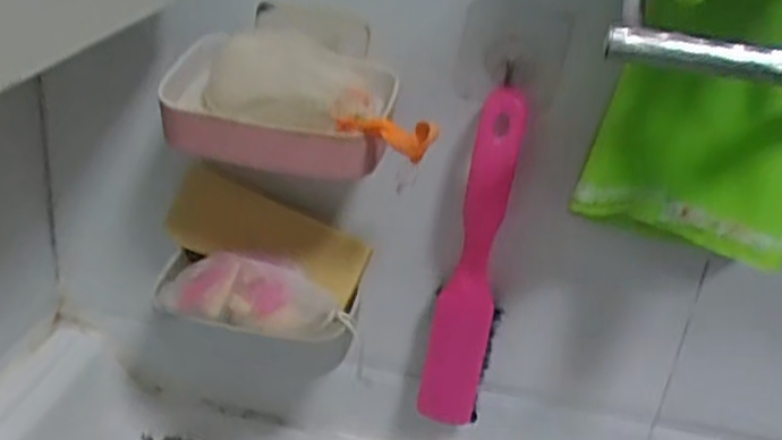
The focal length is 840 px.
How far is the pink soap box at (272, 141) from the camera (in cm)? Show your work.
Opposite edges: (158, 99), (385, 144)
True size across the view ~ 13.0 cm
Apparent size = sqrt((385 - 158)**2 + (144 - 99)**2) = 231 px
Distance = focal length * true size / apparent size = 840 * 13.0 / 231 = 47.3 cm
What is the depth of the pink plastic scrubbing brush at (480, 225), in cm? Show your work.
Opposite edges: (508, 87), (442, 422)
True size across the view ~ 22.2 cm
Apparent size = sqrt((508 - 442)**2 + (422 - 87)**2) = 341 px
Distance = focal length * true size / apparent size = 840 * 22.2 / 341 = 54.7 cm
